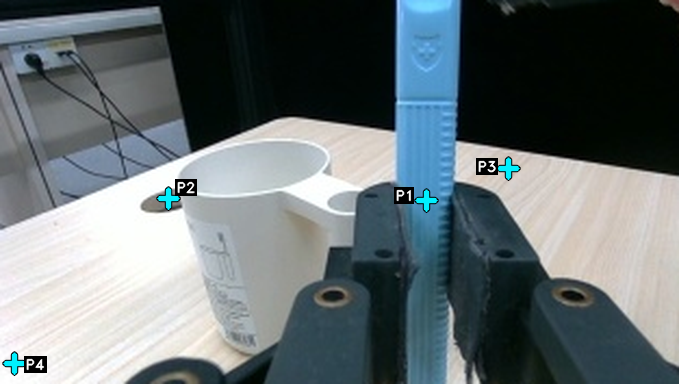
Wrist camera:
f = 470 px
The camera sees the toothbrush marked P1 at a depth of 0.09 m.
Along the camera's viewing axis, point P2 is 0.45 m out.
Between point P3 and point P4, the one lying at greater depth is point P3.
